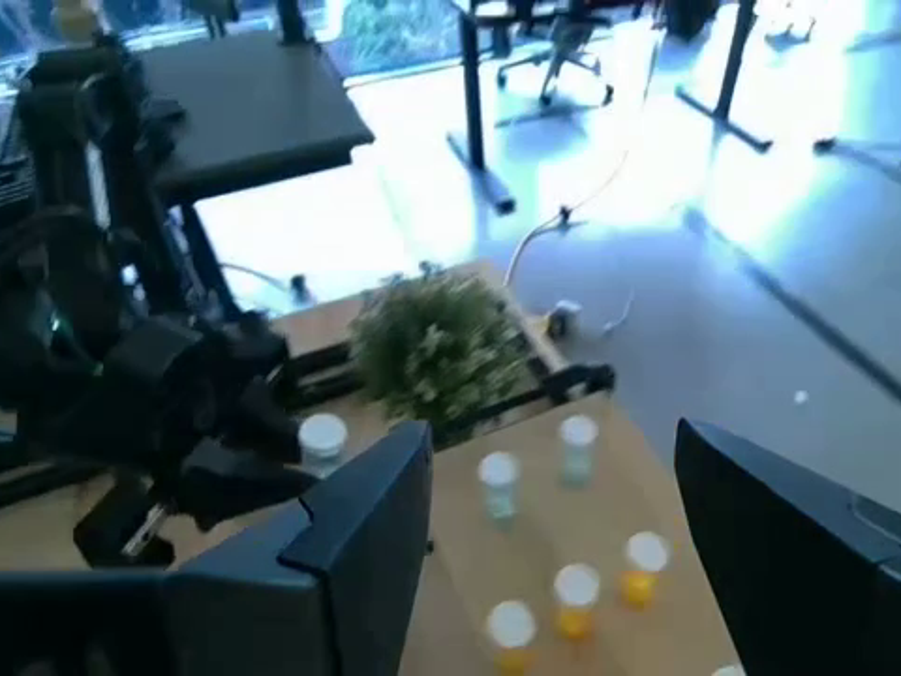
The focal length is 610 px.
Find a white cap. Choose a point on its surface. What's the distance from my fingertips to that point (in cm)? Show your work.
Where the fingertips would meet: pixel (564, 441), depth: about 10.9 cm
White cap: pixel (507, 622), depth: about 36.0 cm
Forward = object depth - fingertip depth = 36.0 - 10.9 = 25.1 cm
Right of the fingertips: about -0.9 cm
Down from the fingertips: about 15.0 cm
Distance = sqrt(forward^2 + right^2 + down^2) = sqrt(25.1^2 + (-0.9)^2 + 15.0^2) = 29.3 cm
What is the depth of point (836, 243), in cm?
239.2
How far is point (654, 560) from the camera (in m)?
0.387
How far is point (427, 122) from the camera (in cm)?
323.9
